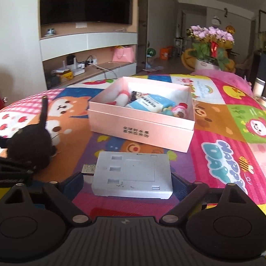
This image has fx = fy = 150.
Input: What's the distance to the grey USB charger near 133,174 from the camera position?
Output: 4.8 in
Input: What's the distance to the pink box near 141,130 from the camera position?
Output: 11.0 in
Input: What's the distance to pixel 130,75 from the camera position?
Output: 93.3 in
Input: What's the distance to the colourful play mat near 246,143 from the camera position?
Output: 13.3 in
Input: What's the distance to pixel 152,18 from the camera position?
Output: 113.7 in
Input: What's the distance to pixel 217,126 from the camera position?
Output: 14.8 in
